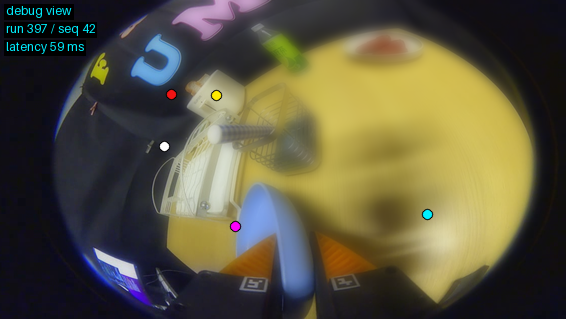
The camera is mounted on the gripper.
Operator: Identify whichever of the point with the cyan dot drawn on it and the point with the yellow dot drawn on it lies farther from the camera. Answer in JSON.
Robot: {"result": "point with the yellow dot drawn on it"}
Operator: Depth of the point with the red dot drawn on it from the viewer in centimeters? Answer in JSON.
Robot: {"result_cm": 66.0}
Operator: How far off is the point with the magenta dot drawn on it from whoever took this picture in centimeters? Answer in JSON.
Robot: {"result_cm": 25.7}
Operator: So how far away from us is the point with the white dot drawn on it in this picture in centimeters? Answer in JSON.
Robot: {"result_cm": 95.6}
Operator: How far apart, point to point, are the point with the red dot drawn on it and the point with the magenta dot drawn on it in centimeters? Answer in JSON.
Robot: {"result_cm": 84.4}
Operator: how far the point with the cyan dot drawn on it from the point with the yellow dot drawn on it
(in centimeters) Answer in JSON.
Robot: {"result_cm": 52.2}
